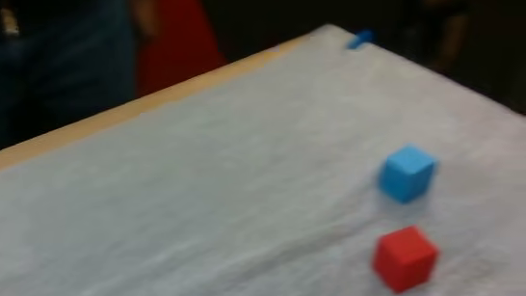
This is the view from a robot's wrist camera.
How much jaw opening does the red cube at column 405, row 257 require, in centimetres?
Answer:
5.8 centimetres
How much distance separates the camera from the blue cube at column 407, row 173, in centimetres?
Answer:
60.2 centimetres
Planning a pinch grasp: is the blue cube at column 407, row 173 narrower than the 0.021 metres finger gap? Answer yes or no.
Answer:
no
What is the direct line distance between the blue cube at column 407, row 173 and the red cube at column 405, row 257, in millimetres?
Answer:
121 millimetres
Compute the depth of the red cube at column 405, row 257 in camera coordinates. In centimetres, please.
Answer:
51.8 centimetres
